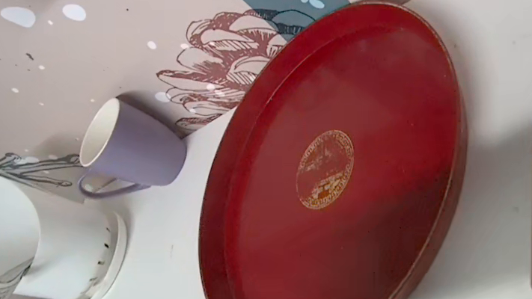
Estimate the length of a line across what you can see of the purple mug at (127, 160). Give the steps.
True size ≈ 11.8 cm
Opposite edges: (83, 138), (171, 182)
Apparent size = √((171 − 83)² + (182 − 138)²) = 98 px
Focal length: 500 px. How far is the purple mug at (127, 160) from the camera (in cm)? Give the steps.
Depth = focal length × true size / apparent size = 500 × 11.8 / 98 = 60.2 cm
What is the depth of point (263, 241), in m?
0.472
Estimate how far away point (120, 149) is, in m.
0.584
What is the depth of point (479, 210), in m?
0.341
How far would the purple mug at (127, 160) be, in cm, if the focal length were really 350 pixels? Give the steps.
Depth = focal length × true size / apparent size = 350 × 11.8 / 98 = 42.1 cm
